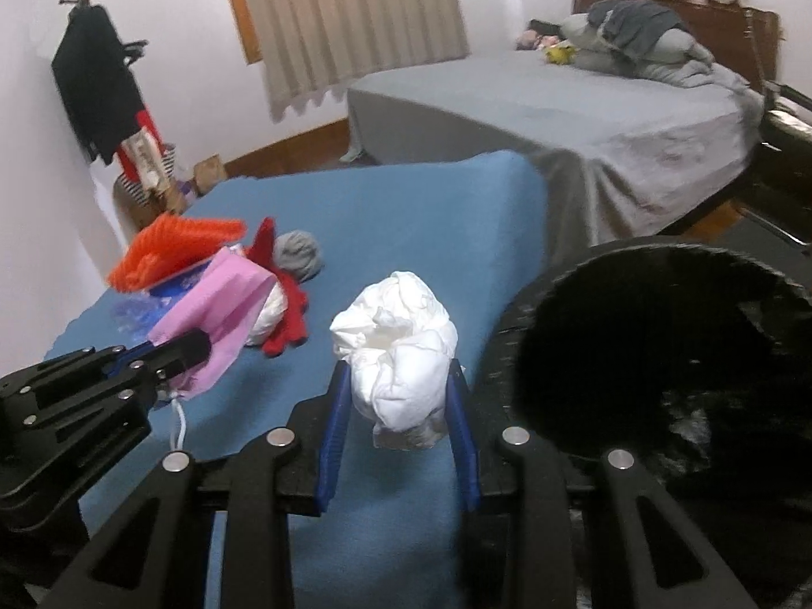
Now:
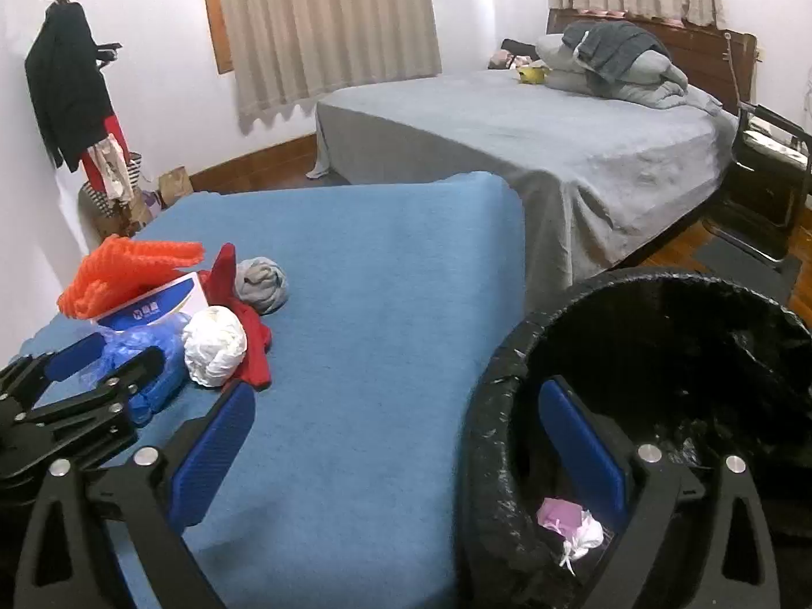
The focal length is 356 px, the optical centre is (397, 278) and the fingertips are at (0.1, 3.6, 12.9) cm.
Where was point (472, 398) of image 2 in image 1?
[486, 348]
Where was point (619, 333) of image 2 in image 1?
[627, 298]
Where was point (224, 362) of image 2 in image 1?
[265, 320]
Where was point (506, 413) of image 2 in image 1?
[511, 359]
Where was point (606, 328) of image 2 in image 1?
[617, 294]
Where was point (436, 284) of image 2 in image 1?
[458, 252]
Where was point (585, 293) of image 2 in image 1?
[591, 258]
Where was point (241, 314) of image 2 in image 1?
[281, 281]
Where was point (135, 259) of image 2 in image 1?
[184, 233]
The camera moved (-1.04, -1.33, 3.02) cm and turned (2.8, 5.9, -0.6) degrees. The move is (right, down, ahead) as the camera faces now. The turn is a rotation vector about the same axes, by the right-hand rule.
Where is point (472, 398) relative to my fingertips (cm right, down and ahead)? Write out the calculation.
Same point in image 1: (486, 348)
Lens distortion: too large to triangulate
Estimated depth ~ 19.7 cm
Right of the camera ~ 4.4 cm
Down from the camera ~ 7.0 cm
Offset = (right, down, depth) - fingertips = (4.4, 7.0, 19.7) - (0.1, 3.6, 12.9) = (4.3, 3.4, 6.8) cm
Between the fingers? no
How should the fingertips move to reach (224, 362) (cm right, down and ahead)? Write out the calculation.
Same point in image 1: (265, 320)
Lens distortion: too large to triangulate
Estimated depth ~ 21.3 cm
Right of the camera ~ -11.6 cm
Down from the camera ~ 5.6 cm
Offset = (right, down, depth) - fingertips = (-11.6, 5.6, 21.3) - (0.1, 3.6, 12.9) = (-11.7, 2.0, 8.4) cm
Between the fingers? no
